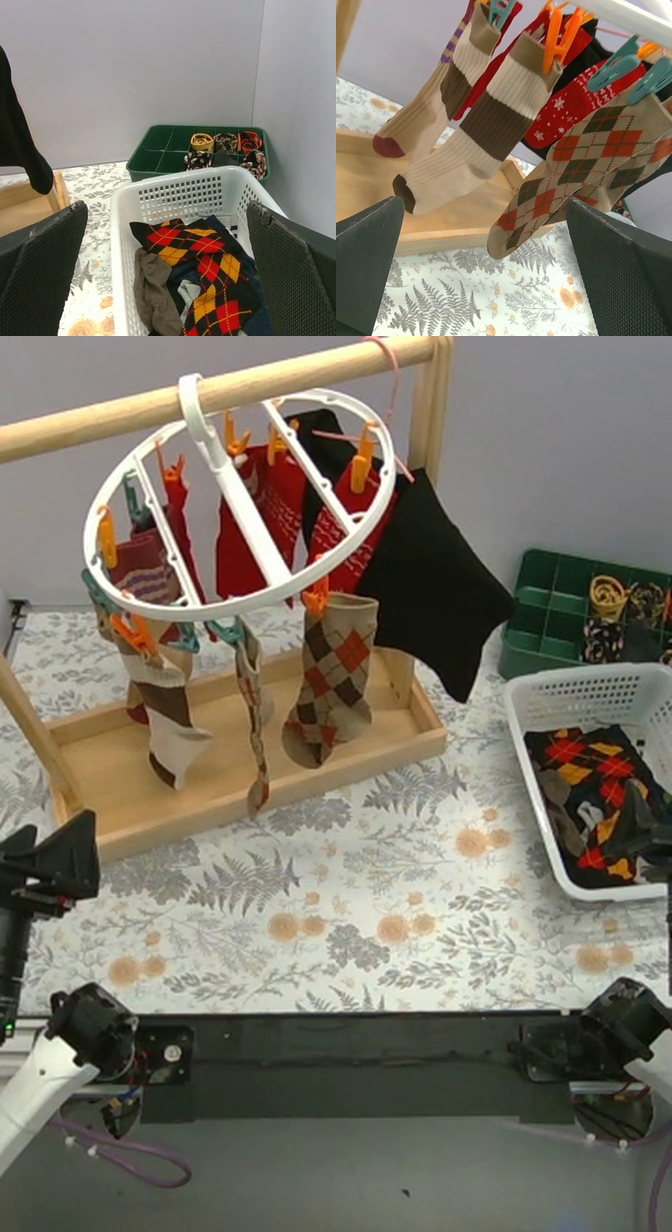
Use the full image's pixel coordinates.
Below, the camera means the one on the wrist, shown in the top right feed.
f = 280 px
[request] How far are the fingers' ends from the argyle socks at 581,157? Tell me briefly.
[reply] The argyle socks at 581,157 lies roughly 224 mm from the fingertips.
